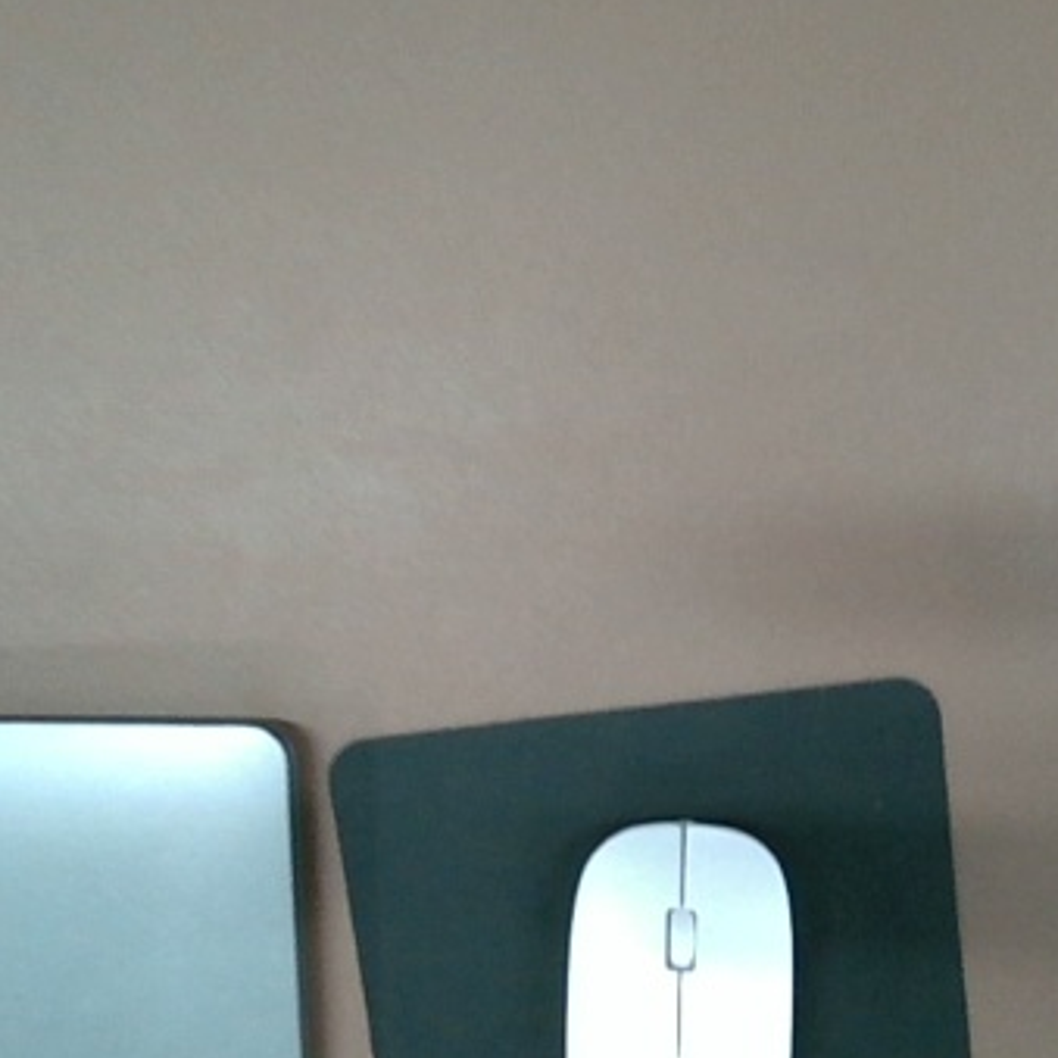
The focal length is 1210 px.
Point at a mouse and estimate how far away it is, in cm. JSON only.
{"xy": [681, 944], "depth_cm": 30.7}
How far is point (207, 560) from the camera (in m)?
0.320
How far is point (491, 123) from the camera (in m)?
0.303
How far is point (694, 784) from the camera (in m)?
0.323
